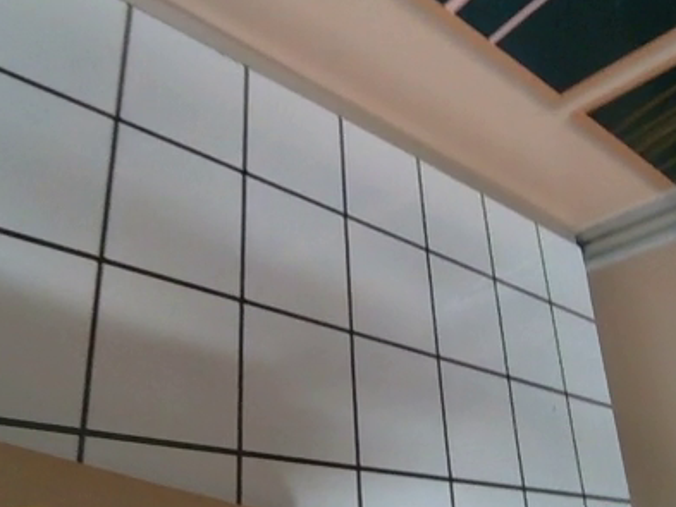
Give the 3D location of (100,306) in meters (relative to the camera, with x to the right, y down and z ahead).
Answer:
(-0.133, 0.030, 0.373)

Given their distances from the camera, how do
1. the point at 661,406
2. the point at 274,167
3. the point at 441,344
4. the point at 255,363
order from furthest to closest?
the point at 661,406 → the point at 441,344 → the point at 274,167 → the point at 255,363

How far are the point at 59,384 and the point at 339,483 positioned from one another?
0.654 feet

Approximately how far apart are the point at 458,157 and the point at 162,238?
1.243 ft

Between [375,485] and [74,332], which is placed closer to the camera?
[74,332]

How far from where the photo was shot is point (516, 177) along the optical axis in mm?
763

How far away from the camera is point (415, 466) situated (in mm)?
503

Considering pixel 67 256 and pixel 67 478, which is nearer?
pixel 67 478

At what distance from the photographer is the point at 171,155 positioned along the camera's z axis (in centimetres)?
45.0

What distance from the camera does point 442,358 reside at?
574 mm

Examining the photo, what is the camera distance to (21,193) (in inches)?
14.39

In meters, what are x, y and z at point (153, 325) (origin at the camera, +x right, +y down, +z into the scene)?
(-0.108, 0.043, 0.393)

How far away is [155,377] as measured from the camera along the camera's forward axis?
1.251 ft

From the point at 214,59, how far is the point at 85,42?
10.5cm

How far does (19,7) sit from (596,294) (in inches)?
27.56

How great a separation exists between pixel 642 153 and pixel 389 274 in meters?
0.356

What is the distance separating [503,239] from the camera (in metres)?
0.716

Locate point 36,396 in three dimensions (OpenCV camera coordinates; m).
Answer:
(-0.152, 0.072, 0.331)

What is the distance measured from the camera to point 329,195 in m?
0.548

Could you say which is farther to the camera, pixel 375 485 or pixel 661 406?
pixel 661 406

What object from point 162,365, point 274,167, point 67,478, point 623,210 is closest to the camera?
point 67,478

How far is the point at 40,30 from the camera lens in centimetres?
41.3

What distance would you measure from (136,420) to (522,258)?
48.4 cm
